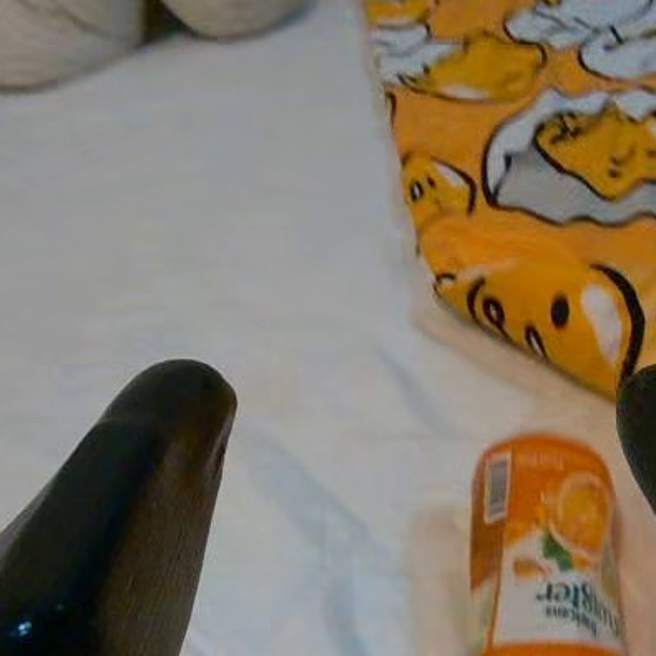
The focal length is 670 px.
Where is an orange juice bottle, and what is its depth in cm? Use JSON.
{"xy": [542, 595], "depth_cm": 21.7}
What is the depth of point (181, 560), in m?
0.08
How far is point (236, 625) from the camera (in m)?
0.27
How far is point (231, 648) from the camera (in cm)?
26.4
